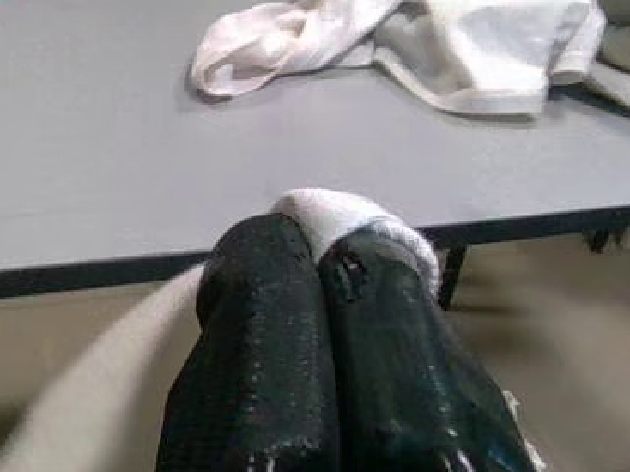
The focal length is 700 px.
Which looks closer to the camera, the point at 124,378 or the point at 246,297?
the point at 246,297

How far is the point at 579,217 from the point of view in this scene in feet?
1.274

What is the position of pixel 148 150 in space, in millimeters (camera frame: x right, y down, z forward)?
(-92, -47, 378)

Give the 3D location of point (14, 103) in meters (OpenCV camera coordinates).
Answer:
(-0.178, -0.078, 0.397)

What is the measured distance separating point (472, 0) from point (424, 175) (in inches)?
6.73

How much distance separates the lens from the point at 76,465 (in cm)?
10.2

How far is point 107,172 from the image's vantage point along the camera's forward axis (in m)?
0.354

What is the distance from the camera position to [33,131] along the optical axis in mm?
375

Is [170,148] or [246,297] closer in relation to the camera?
[246,297]

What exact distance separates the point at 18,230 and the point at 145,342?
8.83 inches

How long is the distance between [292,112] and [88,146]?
13.1 centimetres

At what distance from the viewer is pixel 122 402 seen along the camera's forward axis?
0.343 feet

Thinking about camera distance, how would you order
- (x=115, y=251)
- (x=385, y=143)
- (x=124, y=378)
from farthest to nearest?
1. (x=385, y=143)
2. (x=115, y=251)
3. (x=124, y=378)

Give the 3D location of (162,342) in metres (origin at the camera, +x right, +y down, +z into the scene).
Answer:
(-0.024, 0.016, 0.107)

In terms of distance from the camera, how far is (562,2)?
1.642 feet

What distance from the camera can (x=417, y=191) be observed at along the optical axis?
0.382 m

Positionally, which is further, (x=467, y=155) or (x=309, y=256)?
(x=467, y=155)

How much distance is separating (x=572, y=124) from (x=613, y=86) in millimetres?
54

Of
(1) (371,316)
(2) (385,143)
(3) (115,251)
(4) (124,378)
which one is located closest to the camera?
(1) (371,316)

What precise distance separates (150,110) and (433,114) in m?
0.183

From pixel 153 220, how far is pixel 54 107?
0.129 metres

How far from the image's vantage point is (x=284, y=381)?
6.2cm

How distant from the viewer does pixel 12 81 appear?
42.1 centimetres
